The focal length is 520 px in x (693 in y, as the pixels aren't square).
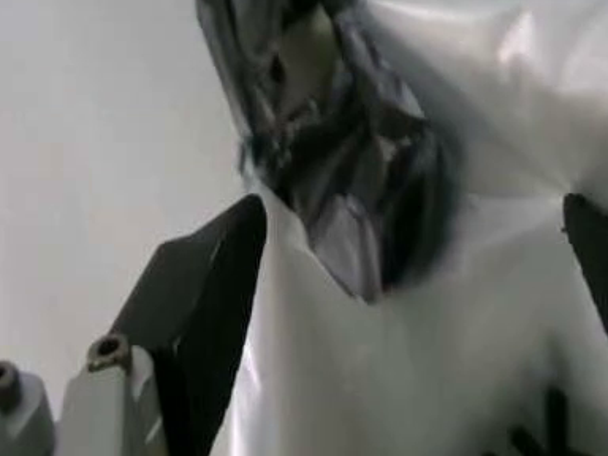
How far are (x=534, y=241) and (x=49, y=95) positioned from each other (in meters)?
0.301

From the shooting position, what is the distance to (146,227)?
0.955 feet

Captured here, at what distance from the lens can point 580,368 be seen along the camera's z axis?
0.133 meters

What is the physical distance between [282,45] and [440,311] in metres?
0.084

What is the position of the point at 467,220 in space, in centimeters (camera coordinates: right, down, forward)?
(5.1, -0.2, 15.4)

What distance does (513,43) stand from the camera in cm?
11.7

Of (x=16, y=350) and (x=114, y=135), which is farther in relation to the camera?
(x=16, y=350)

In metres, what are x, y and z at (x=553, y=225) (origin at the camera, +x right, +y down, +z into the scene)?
(0.068, 0.000, 0.132)

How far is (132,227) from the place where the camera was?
0.985 feet

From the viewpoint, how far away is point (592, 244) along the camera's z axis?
4.29 inches

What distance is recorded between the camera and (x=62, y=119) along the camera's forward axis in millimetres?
329

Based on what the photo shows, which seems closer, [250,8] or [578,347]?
[578,347]

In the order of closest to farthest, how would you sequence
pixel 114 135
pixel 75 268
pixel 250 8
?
pixel 250 8 < pixel 114 135 < pixel 75 268

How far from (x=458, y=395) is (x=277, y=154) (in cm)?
8.9

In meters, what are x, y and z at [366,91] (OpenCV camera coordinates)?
(0.019, -0.031, 0.153)

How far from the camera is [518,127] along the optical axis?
12.7 cm

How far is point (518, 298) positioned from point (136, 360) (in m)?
0.107

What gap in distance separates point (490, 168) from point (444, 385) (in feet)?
0.210

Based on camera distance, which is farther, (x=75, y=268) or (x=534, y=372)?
(x=75, y=268)

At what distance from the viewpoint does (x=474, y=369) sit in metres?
0.166

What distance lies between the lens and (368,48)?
151 millimetres

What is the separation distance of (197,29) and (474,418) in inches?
6.49

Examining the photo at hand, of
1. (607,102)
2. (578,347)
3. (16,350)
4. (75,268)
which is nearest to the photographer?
(607,102)
